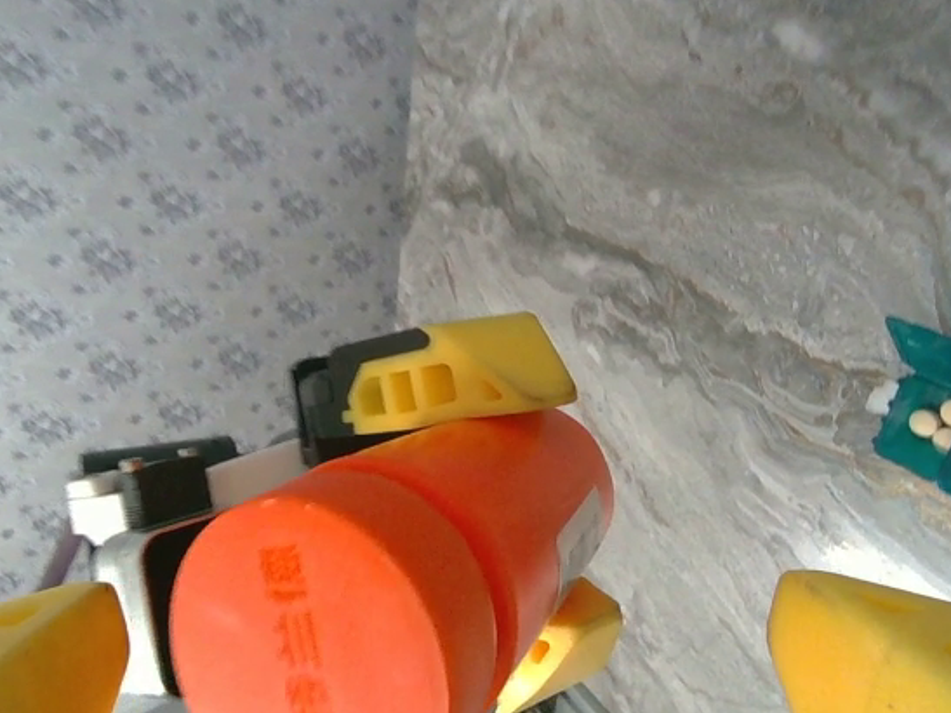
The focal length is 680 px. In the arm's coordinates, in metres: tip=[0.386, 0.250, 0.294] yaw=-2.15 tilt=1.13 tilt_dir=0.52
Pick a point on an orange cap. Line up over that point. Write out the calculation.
Orange cap: pixel (336, 625)
Where the gripper would land: (448, 609)
Offset right in the picture ≈ -0.008 m
Offset up in the picture ≈ -0.002 m
Picture right, in the arm's axes = (cos(yaw), sin(yaw)) = (cos(-2.15), sin(-2.15)) = (-0.547, -0.837)
Picture up, in the arm's axes = (-sin(yaw), cos(yaw)) = (0.837, -0.547)
Move = offset right × picture right + offset up × picture up = -0.008 × (-0.547, -0.837) + (-0.002) × (0.837, -0.547) = (0.003, 0.008) m
Target = tip + move = (0.386, 0.250) + (0.003, 0.008) = (0.389, 0.258) m
Length of the move = √(0.003² + 0.008²) = 0.009 m
Already lined up (within 0.02 m)? 0.009 < 0.02, so yes
